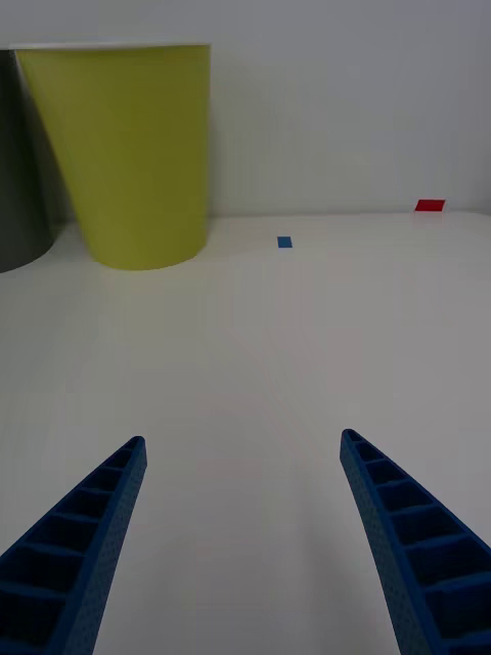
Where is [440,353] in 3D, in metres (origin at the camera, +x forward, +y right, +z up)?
(0.344, 0.171, -0.020)

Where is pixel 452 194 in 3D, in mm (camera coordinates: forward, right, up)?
(606, 321, 207)

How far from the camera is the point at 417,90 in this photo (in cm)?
52.2

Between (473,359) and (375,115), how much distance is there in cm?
38.0

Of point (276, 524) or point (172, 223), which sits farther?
point (172, 223)

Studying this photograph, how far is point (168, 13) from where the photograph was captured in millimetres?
486

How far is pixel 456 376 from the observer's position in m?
0.321

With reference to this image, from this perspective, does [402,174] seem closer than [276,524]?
No

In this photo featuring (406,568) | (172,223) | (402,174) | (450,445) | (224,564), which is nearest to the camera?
(406,568)

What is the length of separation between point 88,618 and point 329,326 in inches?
12.69

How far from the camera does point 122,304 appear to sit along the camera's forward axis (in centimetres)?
43.7

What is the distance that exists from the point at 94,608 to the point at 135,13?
0.609 meters

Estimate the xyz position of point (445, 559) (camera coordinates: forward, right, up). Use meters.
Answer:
(0.101, 0.052, -0.058)

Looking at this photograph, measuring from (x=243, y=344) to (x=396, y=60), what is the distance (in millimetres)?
424

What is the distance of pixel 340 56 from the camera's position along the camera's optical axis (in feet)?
1.645

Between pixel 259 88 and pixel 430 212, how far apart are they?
0.314 m

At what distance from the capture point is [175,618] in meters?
0.200

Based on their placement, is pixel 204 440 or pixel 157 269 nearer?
pixel 204 440

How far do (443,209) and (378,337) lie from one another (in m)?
0.369

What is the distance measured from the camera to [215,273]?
0.485 m

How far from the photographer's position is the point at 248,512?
0.791 ft

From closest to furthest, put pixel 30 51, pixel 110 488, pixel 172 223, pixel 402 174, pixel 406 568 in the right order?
pixel 406 568
pixel 110 488
pixel 30 51
pixel 172 223
pixel 402 174

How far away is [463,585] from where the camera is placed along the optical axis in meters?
0.087
